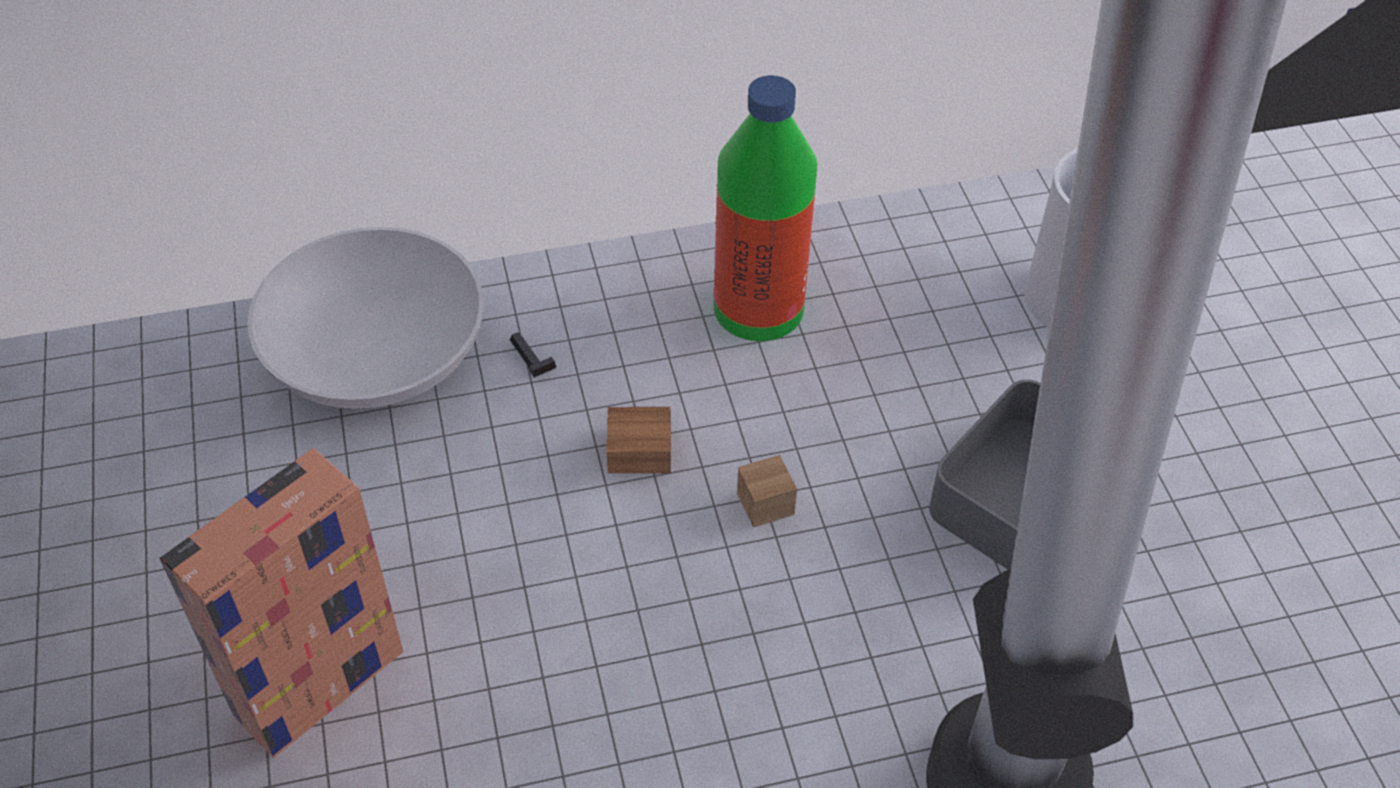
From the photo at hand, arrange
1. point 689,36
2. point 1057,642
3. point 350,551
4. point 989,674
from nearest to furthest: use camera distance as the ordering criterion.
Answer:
1. point 1057,642
2. point 989,674
3. point 350,551
4. point 689,36

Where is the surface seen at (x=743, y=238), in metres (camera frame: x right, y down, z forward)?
(0.029, -0.103, 1.015)

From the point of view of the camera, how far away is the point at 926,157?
2.552 m

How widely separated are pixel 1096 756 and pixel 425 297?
551 mm

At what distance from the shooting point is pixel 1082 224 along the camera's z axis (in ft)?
1.703

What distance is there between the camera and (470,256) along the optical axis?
239.4 centimetres

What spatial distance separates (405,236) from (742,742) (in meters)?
0.443

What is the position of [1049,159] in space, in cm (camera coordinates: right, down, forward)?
(58.0, -38.9, 255.2)

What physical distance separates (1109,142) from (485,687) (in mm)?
561

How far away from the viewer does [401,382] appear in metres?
1.056

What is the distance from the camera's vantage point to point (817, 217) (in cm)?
117.0

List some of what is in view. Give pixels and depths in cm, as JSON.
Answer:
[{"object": "bowl", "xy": [366, 316], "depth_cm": 109.5}, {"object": "bottle", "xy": [764, 217], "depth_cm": 99.6}]

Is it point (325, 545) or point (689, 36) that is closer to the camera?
point (325, 545)

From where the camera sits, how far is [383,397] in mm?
1002

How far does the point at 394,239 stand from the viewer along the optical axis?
1.102 metres

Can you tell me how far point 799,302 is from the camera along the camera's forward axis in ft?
3.541

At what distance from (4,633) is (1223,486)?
77.6cm

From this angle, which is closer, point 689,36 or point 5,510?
point 5,510
